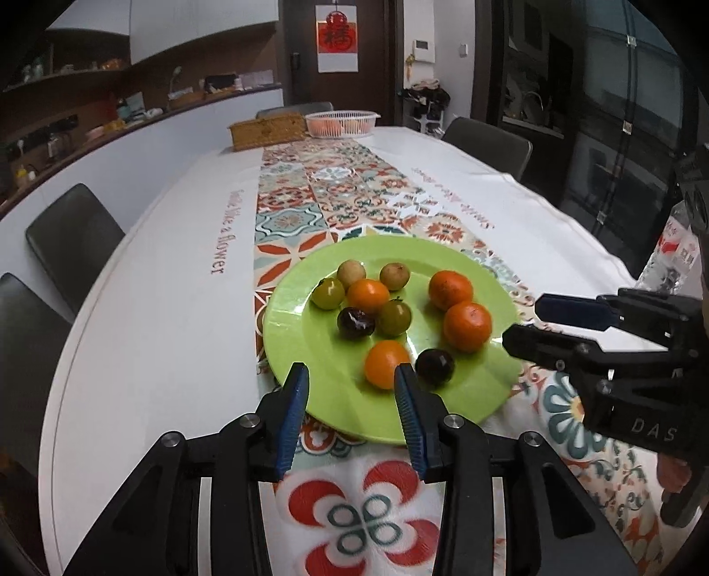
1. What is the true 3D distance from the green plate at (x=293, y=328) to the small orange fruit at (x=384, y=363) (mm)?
Roughly 80 mm in a straight line.
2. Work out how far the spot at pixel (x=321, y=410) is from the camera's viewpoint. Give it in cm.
Looks like 15.9 cm.
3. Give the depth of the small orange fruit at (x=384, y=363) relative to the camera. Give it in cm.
Approximately 17.1 cm.
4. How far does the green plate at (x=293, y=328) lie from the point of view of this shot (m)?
Approximately 0.211 m.
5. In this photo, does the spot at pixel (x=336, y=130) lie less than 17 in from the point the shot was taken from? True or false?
False
